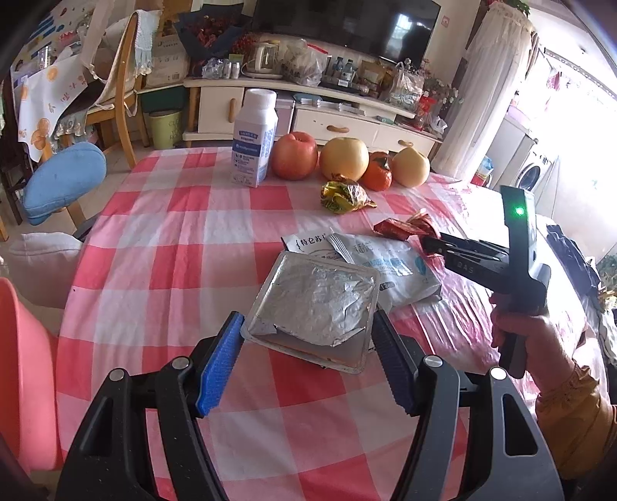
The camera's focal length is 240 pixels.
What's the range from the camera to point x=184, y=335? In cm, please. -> 17.1 centimetres.
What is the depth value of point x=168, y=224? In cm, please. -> 24.5 centimetres.
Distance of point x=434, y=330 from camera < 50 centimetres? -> Yes.
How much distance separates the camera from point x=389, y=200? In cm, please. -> 38.3 centimetres.
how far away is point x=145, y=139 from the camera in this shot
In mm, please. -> 1124 millimetres.
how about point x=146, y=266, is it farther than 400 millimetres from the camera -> No.
